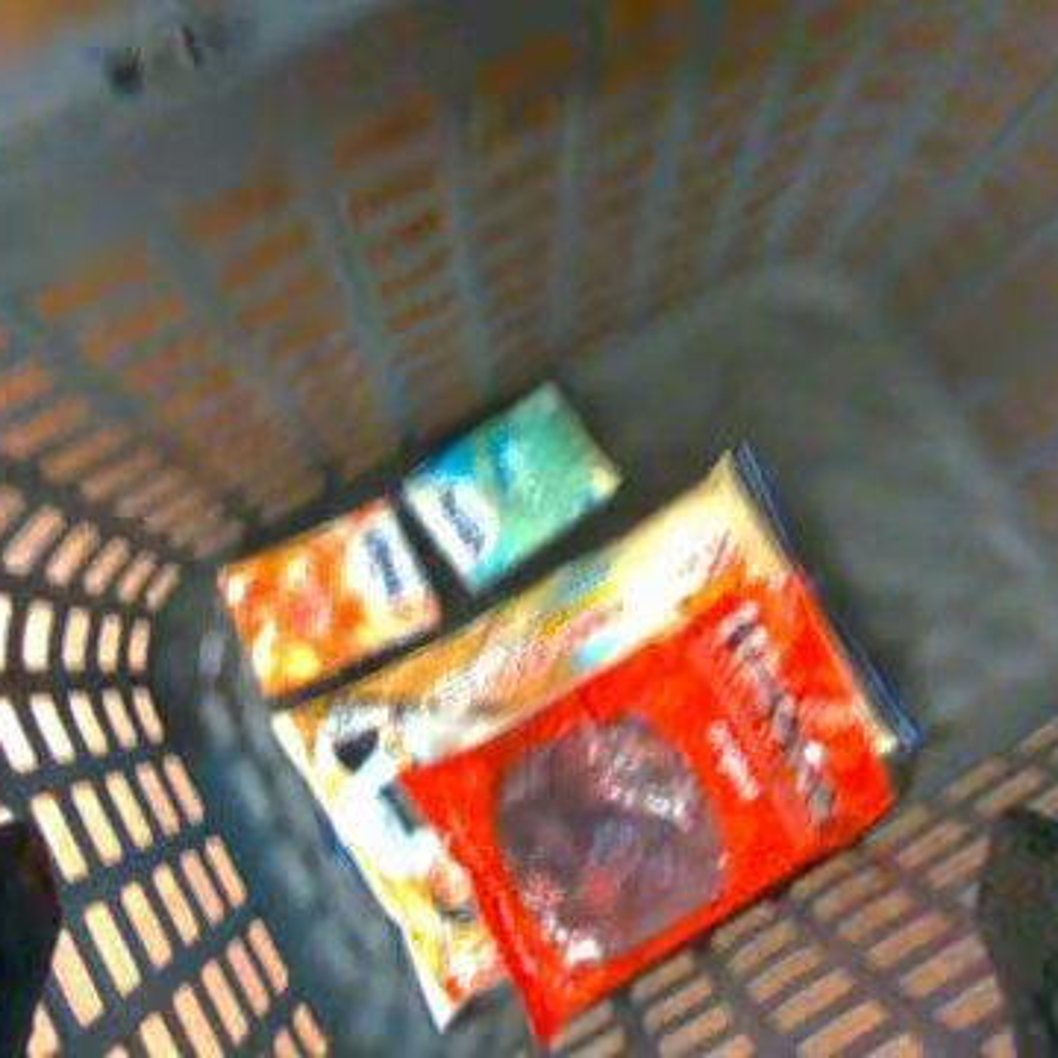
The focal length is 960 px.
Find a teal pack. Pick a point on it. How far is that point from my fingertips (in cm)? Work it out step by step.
Where the fingertips would meet: pixel (517, 867), depth ≈ 9.5 cm
Teal pack: pixel (527, 474), depth ≈ 38.5 cm
Forward = object depth - fingertip depth = 38.5 - 9.5 = 29.0 cm
Right of the fingertips ≈ 0.1 cm
Down from the fingertips ≈ -5.6 cm
Total distance = sqrt(forward^2 + right^2 + down^2) = sqrt(29.0^2 + 0.1^2 + (-5.6)^2) = 29.5 cm
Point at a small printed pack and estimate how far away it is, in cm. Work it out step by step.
Location: (689, 777)
Edges: (478, 904), (862, 693)
Size in pixels = sqrt((862 - 478)^2 + (904 - 693)^2) = 438 px
True size ≈ 16.7 cm
Distance from the camera = focal length * true size / size in pixels = 960 * 16.7 / 438 = 36.6 cm
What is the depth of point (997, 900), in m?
0.092
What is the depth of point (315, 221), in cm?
23.3
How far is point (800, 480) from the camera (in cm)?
42.0
